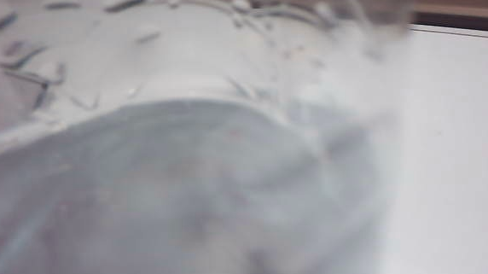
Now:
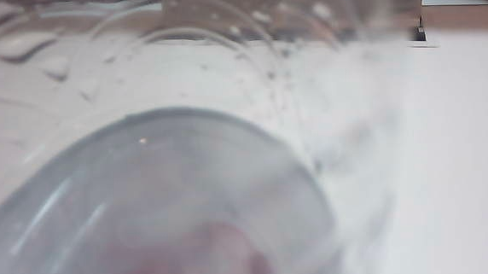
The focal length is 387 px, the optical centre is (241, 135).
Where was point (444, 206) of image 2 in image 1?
out of view
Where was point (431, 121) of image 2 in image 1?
out of view
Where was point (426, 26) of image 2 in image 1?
out of view
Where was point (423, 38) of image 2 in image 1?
out of view
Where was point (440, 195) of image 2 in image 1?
out of view
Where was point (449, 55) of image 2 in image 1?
out of view
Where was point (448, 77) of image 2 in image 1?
out of view
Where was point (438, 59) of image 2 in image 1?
out of view
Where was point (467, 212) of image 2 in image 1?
out of view
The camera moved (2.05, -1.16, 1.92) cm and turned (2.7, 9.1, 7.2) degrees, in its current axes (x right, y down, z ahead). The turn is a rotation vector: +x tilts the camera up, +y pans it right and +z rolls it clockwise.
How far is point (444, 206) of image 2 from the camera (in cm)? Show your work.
Match in image 1: out of view, so can't triangulate
Depth by eye ≈ 22.0 cm
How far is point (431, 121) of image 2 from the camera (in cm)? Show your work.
Match in image 1: out of view, so can't triangulate
Depth by eye ≈ 29.5 cm
